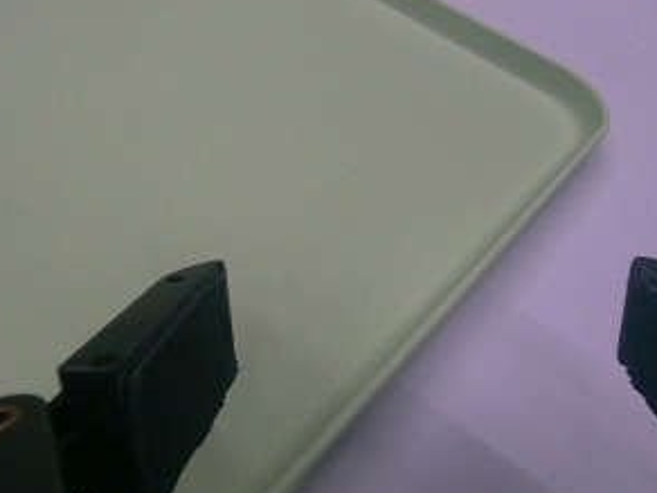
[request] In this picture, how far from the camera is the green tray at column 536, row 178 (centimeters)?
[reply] Around 17.8 cm
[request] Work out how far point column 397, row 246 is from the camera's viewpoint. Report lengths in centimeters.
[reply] Around 15.3 cm
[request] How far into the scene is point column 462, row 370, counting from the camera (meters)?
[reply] Around 0.130 m
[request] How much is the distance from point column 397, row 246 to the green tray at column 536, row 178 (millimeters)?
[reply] Around 68 mm
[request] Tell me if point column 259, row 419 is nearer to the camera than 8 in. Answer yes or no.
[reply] Yes
